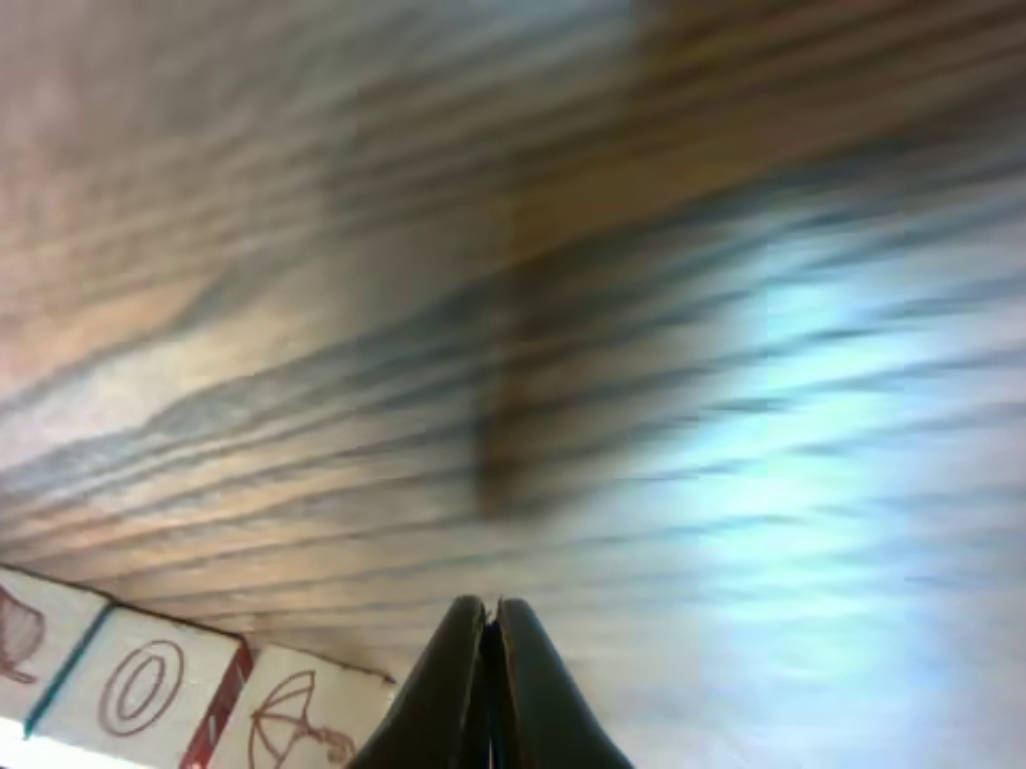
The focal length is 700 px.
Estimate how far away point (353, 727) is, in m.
0.140
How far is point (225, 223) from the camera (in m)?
0.076
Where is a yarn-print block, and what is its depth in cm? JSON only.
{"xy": [140, 695], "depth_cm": 13.8}
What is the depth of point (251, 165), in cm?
7.1
